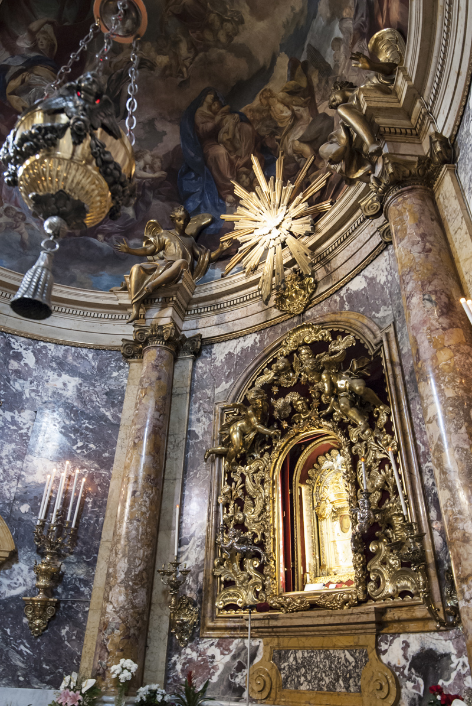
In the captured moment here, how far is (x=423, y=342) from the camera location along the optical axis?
14.4 ft

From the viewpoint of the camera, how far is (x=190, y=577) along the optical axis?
22.1ft

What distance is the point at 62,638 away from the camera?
22.2 ft

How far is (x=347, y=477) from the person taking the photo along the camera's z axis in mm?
5793

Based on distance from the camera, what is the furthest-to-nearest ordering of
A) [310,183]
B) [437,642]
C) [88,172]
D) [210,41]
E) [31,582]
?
[210,41], [310,183], [31,582], [437,642], [88,172]

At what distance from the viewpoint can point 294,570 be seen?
621 centimetres

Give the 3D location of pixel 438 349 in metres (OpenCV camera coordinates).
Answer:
(1.70, -0.03, 4.25)

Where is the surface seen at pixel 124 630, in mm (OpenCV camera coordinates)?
(-1336, 3313, 6047)

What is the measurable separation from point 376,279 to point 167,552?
15.1 ft

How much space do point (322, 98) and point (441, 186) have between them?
15.0 ft

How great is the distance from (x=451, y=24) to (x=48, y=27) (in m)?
7.76

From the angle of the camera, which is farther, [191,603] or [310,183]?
[310,183]

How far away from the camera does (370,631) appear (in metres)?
4.84

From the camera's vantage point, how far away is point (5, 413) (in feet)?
25.7

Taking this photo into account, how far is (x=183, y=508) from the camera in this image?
728 centimetres

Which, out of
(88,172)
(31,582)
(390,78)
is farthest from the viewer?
(31,582)

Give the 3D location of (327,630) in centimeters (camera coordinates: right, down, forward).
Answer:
(94, 286, 522)

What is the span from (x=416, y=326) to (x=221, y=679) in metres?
4.62

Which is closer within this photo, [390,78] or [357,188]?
[390,78]

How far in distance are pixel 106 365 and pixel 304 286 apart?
3.75 metres

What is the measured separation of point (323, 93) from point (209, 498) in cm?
687

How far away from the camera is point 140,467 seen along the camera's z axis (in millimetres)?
7098

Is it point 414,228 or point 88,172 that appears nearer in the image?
point 88,172
